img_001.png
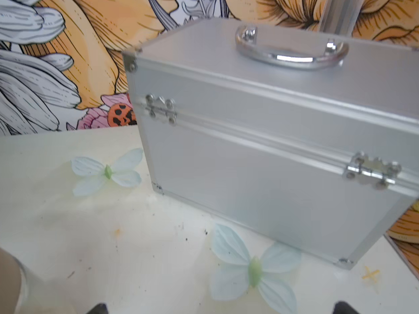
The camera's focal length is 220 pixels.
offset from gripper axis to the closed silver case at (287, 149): Right: 51 mm, up: 32 mm
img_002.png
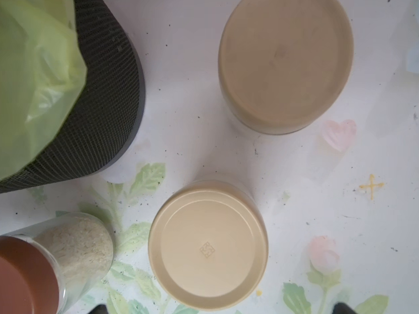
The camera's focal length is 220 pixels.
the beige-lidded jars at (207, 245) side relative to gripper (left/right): Left
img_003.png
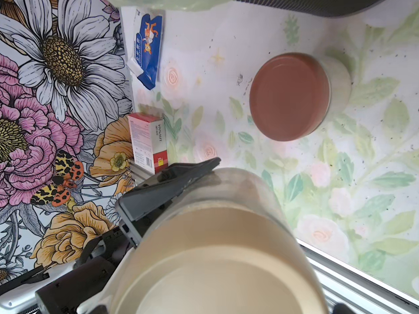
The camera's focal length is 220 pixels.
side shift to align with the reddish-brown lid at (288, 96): Right: 67 mm
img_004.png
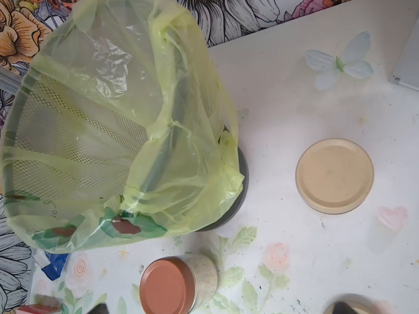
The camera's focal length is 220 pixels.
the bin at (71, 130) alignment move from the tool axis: Left: 213 mm, up: 9 mm
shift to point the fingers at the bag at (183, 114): Left: 29 mm, up: 57 mm
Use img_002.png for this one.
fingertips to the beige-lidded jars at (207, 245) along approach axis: 58 mm
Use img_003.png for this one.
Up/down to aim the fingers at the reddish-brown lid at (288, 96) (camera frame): Up
